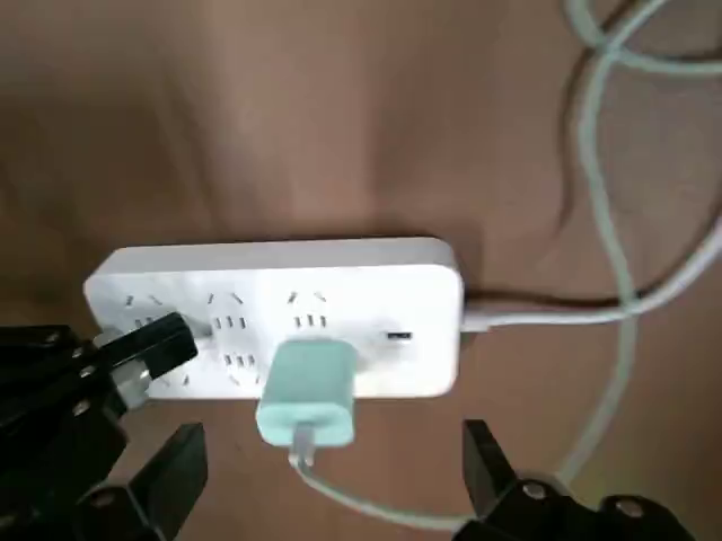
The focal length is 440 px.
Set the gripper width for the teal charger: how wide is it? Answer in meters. 0.040 meters
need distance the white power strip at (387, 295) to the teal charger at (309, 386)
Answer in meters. Best guess: 0.054 meters.
